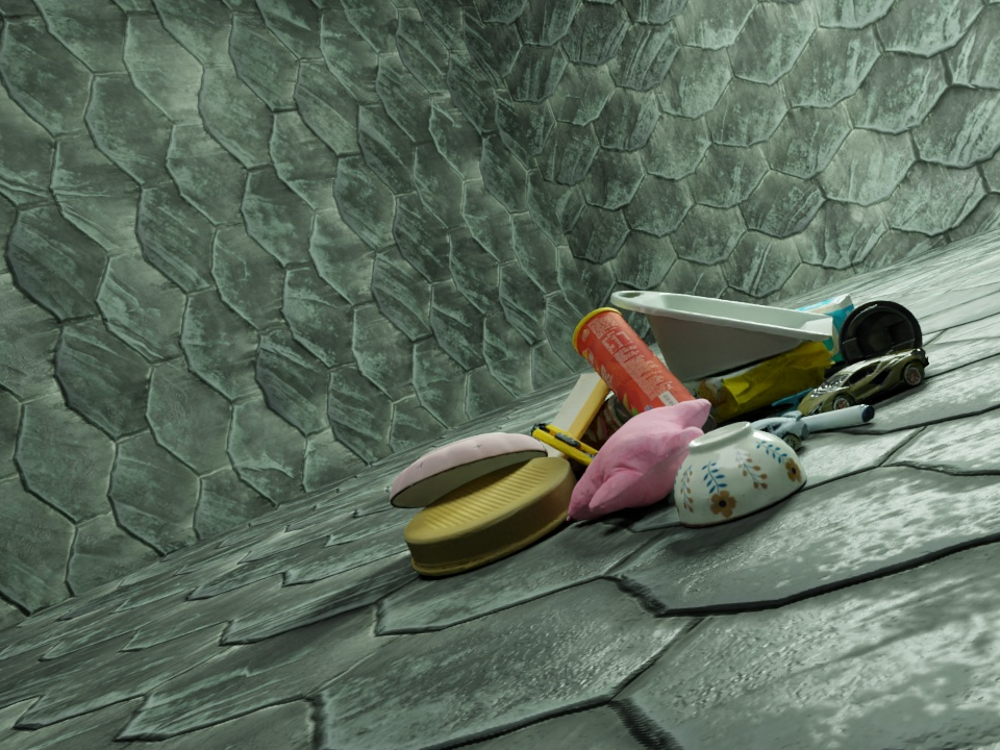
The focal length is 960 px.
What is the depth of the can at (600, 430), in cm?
122.5
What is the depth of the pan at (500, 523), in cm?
109.8
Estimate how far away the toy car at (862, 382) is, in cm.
101.7
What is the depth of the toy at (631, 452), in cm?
95.1
